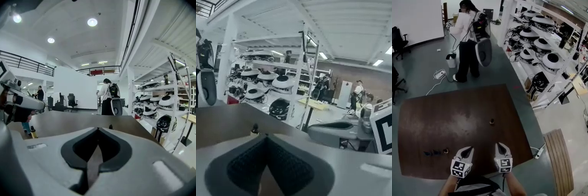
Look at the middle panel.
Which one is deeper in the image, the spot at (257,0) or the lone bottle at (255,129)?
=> the spot at (257,0)
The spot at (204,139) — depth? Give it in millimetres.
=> around 281mm
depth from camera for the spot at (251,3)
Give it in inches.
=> around 59.2in
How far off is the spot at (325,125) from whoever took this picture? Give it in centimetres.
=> around 24.1cm
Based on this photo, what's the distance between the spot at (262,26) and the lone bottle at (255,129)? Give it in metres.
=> around 4.012m
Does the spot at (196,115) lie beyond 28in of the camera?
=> nope
